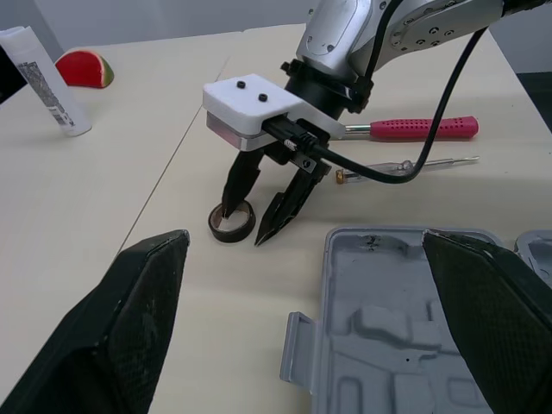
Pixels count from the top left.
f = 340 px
Question: Is the spot at pixel (464, 253) out past 5 in from the camera? (yes/no)
Answer: No.

Question: The spot at pixel (303, 153) — depth, in inches?
Answer: 7.7

Question: Tell me how far it is between the spot at pixel (303, 153) and the spot at pixel (309, 338). (Unit: inches)
Answer: 4.3

Question: How far is the spot at pixel (461, 153) away from the spot at pixel (464, 253), in inches?
Answer: 10.7

Question: Could you estimate how far the spot at pixel (130, 396) is from the camera, in inches?
Answer: 2.4

Question: Determine whether the spot at pixel (303, 335) is located at a distance greater than 4 in from the camera. (yes/no)
Answer: Yes.

Question: Let me check the distance from the spot at pixel (303, 335) to the spot at pixel (130, 396). (Unit: inches)
Answer: 5.9

